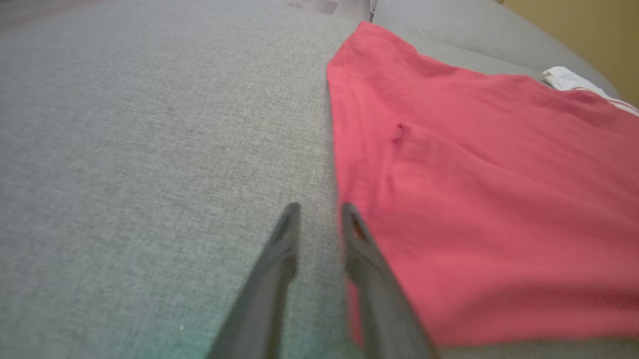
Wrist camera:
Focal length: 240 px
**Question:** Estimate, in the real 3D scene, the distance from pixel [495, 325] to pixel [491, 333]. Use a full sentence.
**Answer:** The actual distance between pixel [495, 325] and pixel [491, 333] is close to 0.004 meters.

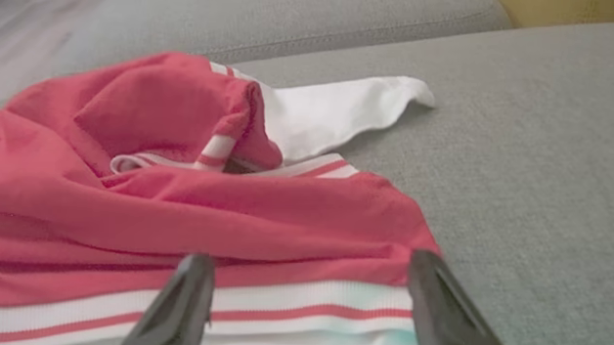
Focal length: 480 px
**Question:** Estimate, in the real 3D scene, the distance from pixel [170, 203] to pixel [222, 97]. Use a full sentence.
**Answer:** The actual distance between pixel [170, 203] and pixel [222, 97] is close to 0.051 meters.

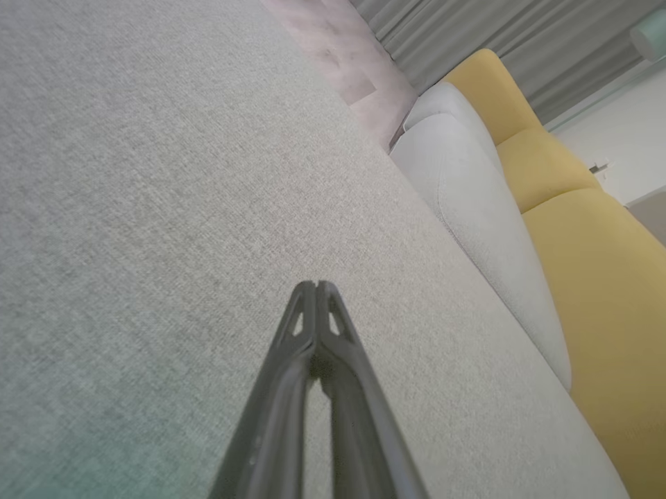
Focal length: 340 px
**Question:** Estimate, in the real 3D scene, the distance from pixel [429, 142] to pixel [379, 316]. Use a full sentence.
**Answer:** The actual distance between pixel [429, 142] and pixel [379, 316] is close to 0.978 meters.

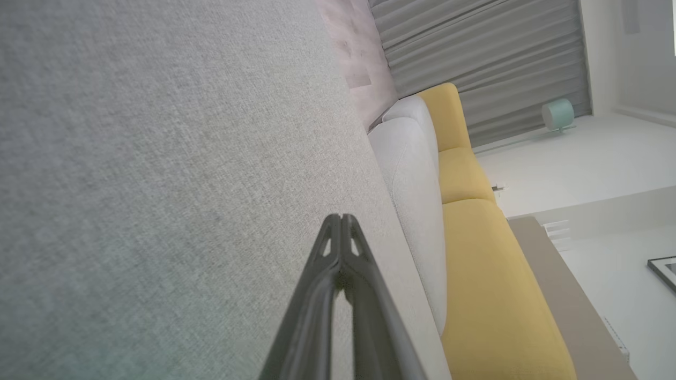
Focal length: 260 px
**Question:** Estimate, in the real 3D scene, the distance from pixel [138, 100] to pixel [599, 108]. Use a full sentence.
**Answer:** The actual distance between pixel [138, 100] and pixel [599, 108] is close to 4.185 meters.

